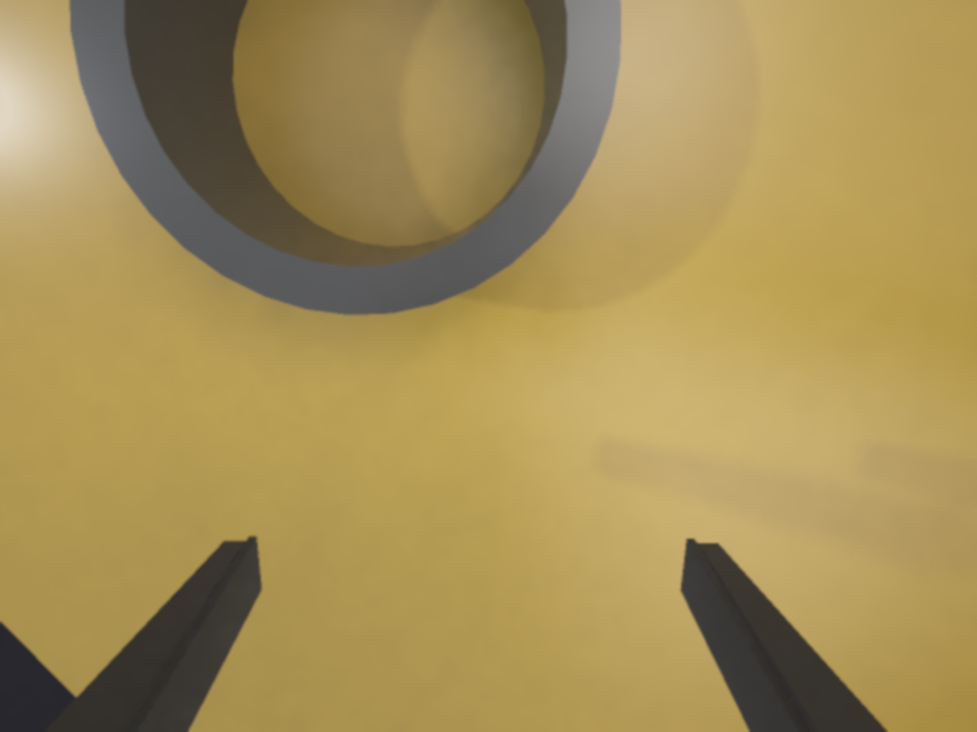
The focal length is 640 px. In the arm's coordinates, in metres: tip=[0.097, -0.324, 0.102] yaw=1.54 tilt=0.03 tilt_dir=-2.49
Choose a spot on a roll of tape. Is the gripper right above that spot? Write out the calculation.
Roll of tape: at (237, 211)
Going straight down, the gripper lands at: (480, 405)
Error right in the image ≈ -0.049 m
Error up in the image ≈ 0.053 m
Image right, in the arm's axes = (cos(yaw), sin(yaw)) = (cos(1.54), sin(1.54)) = (0.031, 1.000)
Image up, in the arm's axes = (-sin(yaw), cos(yaw)) = (-1.000, 0.031)
Move = error right · image right + error up · image up = -0.049 · (0.031, 1.000) + 0.053 · (-1.000, 0.031) = (-0.055, -0.047) m
New position = tip + move = (0.097, -0.324) + (-0.055, -0.047) = (0.042, -0.371) m
Length of the move = √((-0.055)² + (-0.047)²) = 0.072 m
Lined up (within 0.02 m)? 0.072 ≥ 0.02, so no
